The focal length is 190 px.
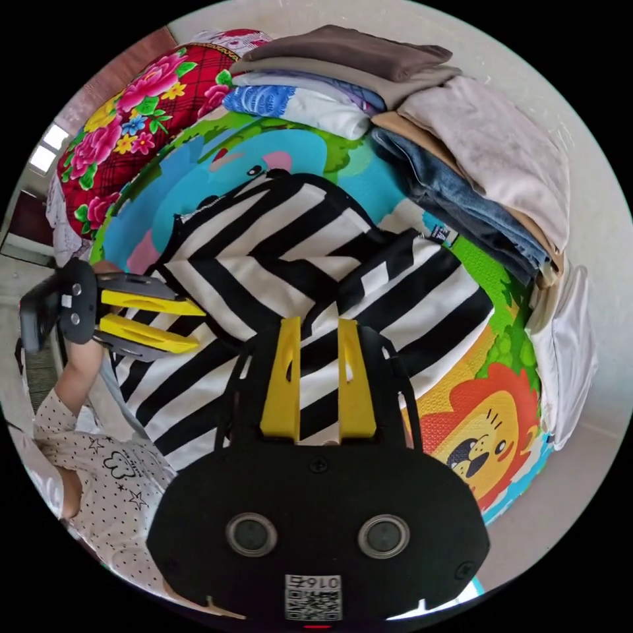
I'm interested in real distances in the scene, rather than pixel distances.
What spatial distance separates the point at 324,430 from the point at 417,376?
0.130 metres

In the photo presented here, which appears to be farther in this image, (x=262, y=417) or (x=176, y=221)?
(x=176, y=221)

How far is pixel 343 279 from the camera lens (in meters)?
0.226

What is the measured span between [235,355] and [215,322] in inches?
2.21

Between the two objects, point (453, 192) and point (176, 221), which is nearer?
point (453, 192)

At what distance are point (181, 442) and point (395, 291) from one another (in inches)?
16.26

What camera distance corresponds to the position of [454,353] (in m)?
0.187

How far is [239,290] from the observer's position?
244 mm

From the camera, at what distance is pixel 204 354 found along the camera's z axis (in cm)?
23.7

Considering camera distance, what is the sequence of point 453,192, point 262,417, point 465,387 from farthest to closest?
1. point 465,387
2. point 453,192
3. point 262,417

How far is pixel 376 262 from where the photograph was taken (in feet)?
0.704

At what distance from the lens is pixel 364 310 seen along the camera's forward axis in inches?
9.01

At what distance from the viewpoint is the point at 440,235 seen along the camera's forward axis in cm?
24.4

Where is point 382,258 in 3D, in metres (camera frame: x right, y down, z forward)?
(0.080, -0.078, 0.214)

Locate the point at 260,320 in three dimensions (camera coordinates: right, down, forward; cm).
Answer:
(-7.5, -0.1, 23.9)

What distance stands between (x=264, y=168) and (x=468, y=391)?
0.521 m

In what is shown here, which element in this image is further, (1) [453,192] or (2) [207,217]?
(2) [207,217]

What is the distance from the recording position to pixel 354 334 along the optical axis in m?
0.101

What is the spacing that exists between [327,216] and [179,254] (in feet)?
0.824

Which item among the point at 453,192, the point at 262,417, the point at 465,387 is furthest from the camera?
the point at 465,387

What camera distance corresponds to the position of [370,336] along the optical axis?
0.099 meters

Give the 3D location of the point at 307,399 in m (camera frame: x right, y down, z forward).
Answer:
(-0.013, 0.096, 0.221)

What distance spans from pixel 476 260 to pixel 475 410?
0.249 meters
